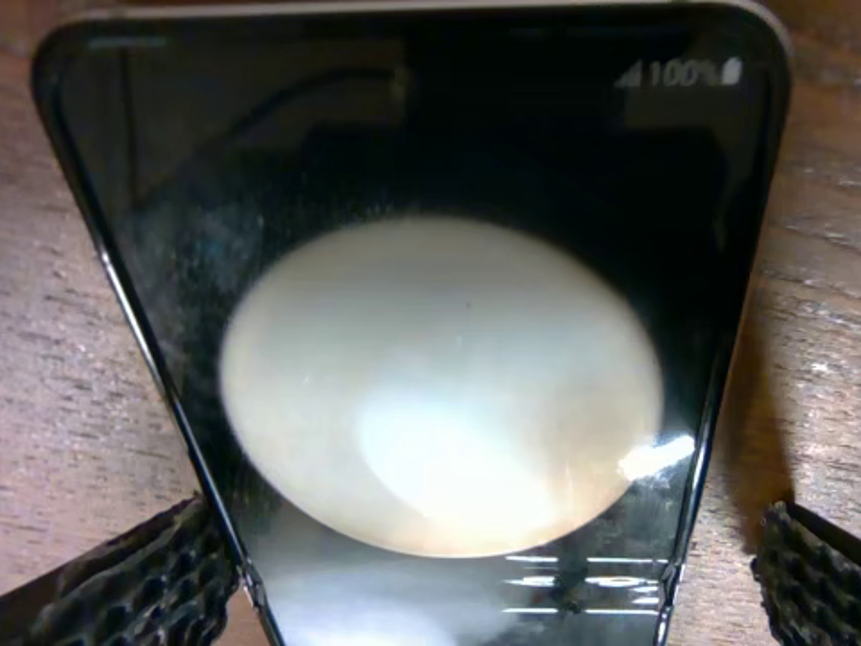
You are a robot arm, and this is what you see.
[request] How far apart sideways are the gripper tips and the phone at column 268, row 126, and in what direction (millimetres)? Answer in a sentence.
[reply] The left-right offset of the phone at column 268, row 126 with respect to the end effector is 23 millimetres to the left.
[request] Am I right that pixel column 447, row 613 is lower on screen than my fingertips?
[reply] Yes.
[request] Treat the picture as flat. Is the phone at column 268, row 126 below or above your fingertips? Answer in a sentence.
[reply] The phone at column 268, row 126 appears above the fingertips in the picture.
